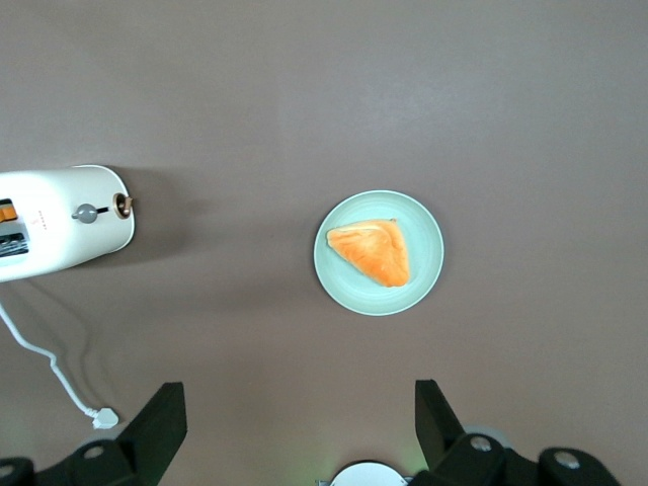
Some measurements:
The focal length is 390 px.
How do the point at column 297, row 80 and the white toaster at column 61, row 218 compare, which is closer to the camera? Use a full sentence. The white toaster at column 61, row 218 is nearer the lens.
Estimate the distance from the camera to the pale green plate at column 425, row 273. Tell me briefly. 61.5 cm, roughly.
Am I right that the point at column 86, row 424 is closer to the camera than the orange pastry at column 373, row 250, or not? no
